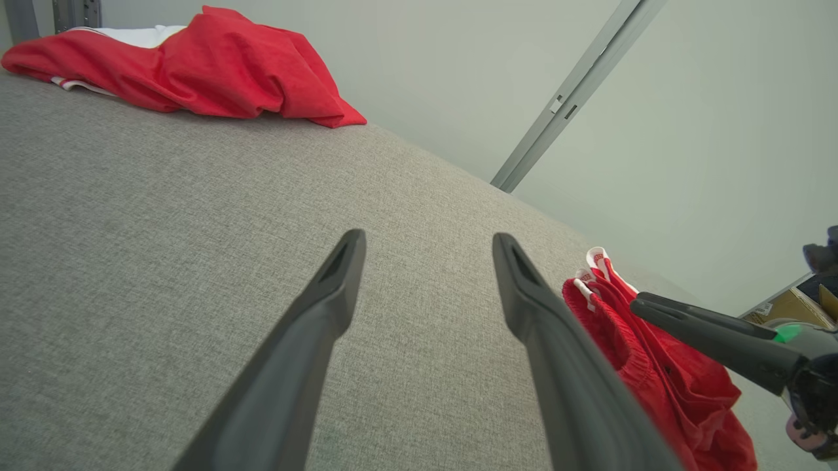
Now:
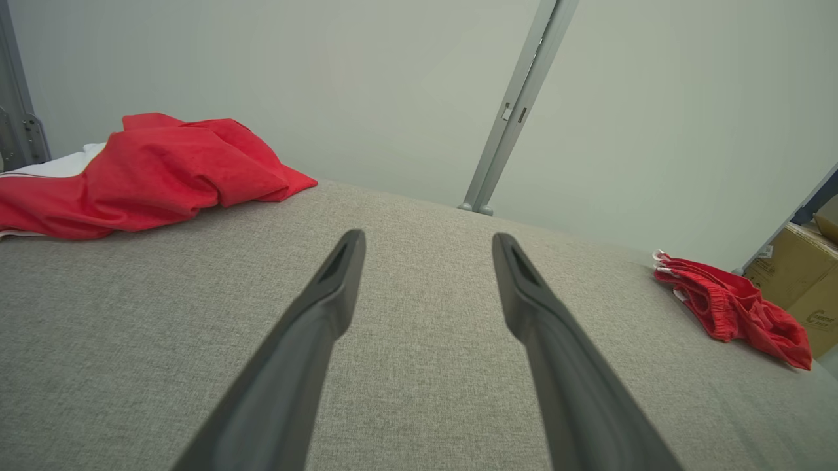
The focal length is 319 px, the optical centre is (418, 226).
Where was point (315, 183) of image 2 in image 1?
[365, 122]
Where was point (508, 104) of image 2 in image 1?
[560, 98]
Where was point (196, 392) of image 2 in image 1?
[244, 268]
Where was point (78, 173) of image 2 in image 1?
[154, 46]
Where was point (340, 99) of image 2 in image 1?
[398, 51]
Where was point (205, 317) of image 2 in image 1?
[257, 207]
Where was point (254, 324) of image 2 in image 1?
[301, 226]
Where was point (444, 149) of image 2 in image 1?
[486, 127]
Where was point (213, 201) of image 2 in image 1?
[277, 107]
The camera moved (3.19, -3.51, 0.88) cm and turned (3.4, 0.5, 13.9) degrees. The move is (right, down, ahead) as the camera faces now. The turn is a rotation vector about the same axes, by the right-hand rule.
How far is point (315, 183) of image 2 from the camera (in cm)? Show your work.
In image 1: (365, 122)
Lens distortion: small
With the camera's turn undone = (365, 122) rotated by (-3.4, -0.5, -13.9) degrees = (342, 158)
Shift in x = 342 - 315 = 27 px
Pixels from centre = 342 - 418 = -76 px
Depth = (focal length * move right - pixels from centre * move ahead) / shift = (319 * 3.19 - (-76) * 0.88) / 27 = (1017.61 - (-66.88)) / 27 = 1084.49 / 27 = 40.2 cm
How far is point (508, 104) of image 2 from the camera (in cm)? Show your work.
In image 1: (560, 98)
Lens distortion: small
With the camera's turn undone = (560, 98) rotated by (-3.4, -0.5, -13.9) degrees = (522, 91)
Shift in x = 522 - 508 = 14 px
Pixels from centre = 522 - 418 = 104 px
Depth = (focal length * move right - pixels from centre * move ahead) / shift = (319 * 3.19 - 104 * 0.88) / 14 = (1017.61 - 91.52) / 14 = 926.09 / 14 = 66.1 cm
